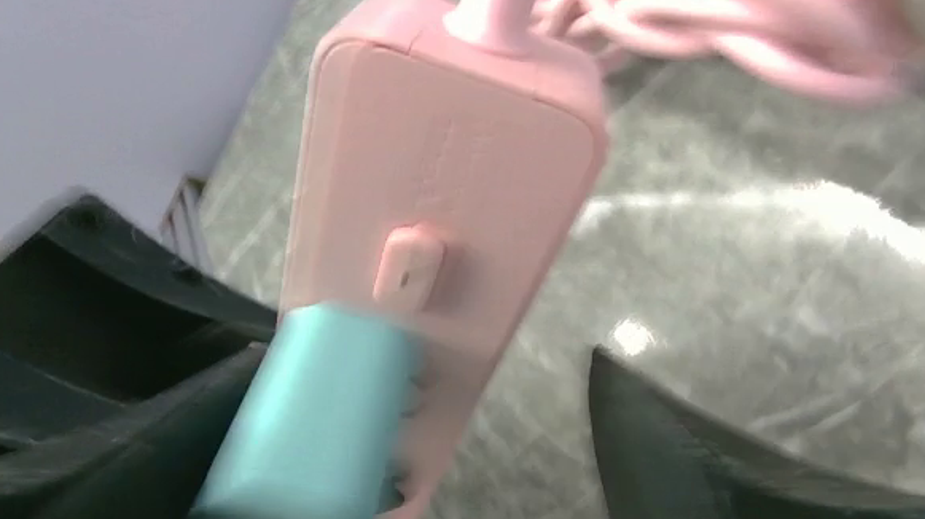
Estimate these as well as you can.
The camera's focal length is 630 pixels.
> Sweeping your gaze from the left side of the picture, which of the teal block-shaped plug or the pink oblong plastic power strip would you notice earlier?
The teal block-shaped plug
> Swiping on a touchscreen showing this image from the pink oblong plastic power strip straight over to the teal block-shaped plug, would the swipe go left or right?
Left
